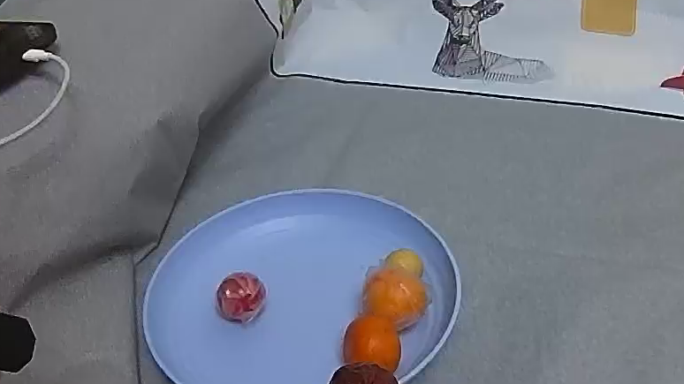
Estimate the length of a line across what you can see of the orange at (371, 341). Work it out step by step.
Physical span ≈ 3.2 cm
Endpoints: (345, 336), (400, 347)
Span in pixels = √((400 - 345)² + (347 - 336)²) = 56 px
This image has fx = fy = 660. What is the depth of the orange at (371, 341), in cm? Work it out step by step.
Distance from the camera = focal length · physical span / span in pixels = 660 · 3.2 / 56 = 37.7 cm
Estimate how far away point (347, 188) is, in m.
0.530
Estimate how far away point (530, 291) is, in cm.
42.8
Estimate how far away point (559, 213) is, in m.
0.485
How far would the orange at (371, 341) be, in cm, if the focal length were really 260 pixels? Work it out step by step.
Distance from the camera = focal length · physical span / span in pixels = 260 · 3.2 / 56 = 14.9 cm
